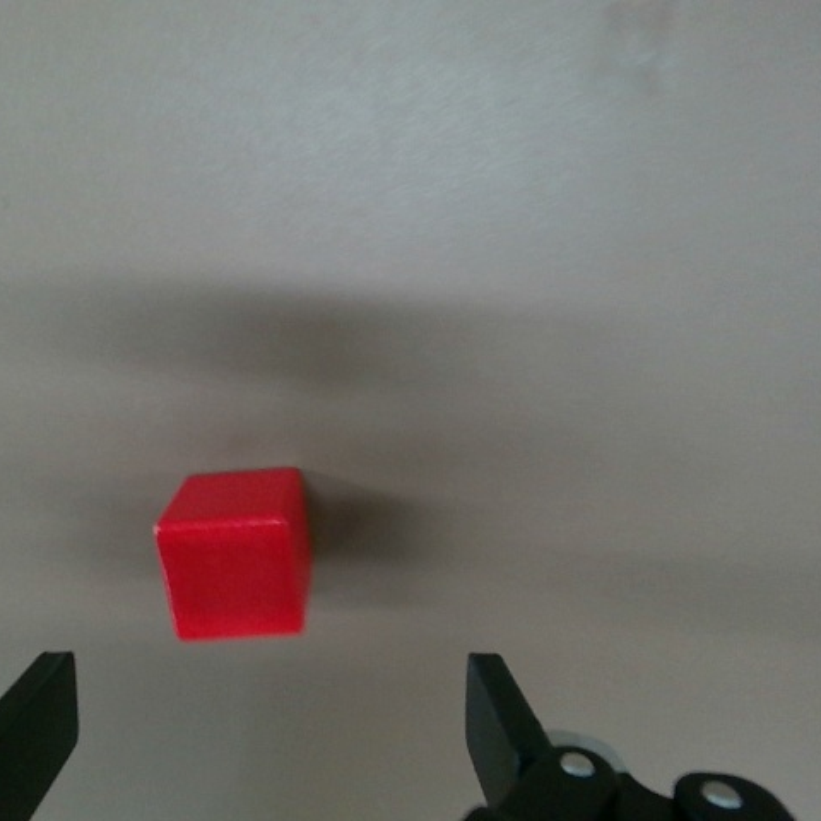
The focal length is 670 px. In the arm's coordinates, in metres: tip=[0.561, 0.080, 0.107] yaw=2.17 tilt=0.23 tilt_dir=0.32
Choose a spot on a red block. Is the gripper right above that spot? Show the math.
Red block: pixel (233, 553)
Spot straight below the gripper: (301, 517)
Error right in the picture ≈ -0.023 m
Error up in the picture ≈ -0.007 m
Picture right, in the arm's axes = (cos(yaw), sin(yaw)) = (cos(2.17), sin(2.17)) = (-0.564, 0.826)
Picture up, in the arm's axes = (-sin(yaw), cos(yaw)) = (-0.826, -0.564)
Move = error right × picture right + error up × picture up = -0.023 × (-0.564, 0.826) + (-0.007) × (-0.826, -0.564) = (0.019, -0.015) m
New position = tip + move = (0.561, 0.080) + (0.019, -0.015) = (0.580, 0.065) m
Distance to move = √(0.019² + (-0.015)²) = 0.024 m
Lined up (within 0.02 m)? 0.024 ≥ 0.02, so no
